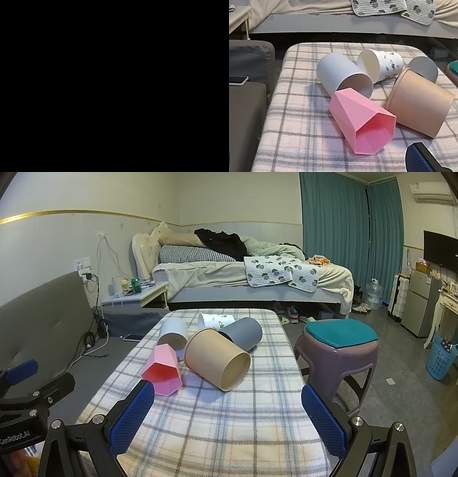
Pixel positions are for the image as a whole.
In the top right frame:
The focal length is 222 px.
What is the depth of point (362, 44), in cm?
64.6
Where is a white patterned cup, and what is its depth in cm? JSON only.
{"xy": [380, 60], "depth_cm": 41.6}
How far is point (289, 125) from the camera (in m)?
0.340
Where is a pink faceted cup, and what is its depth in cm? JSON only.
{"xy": [361, 123], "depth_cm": 25.9}
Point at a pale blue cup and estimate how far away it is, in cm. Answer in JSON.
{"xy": [343, 74], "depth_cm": 34.9}
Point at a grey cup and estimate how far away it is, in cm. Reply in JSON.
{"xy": [424, 67], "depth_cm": 37.3}
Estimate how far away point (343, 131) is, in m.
0.296
